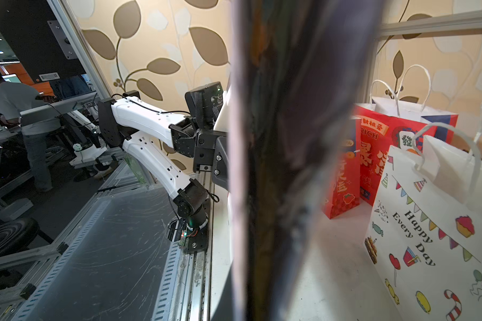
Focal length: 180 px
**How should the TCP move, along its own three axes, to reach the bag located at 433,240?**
9.5 in right, 4.2 in down and 4.1 in forward

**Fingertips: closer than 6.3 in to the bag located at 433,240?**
no

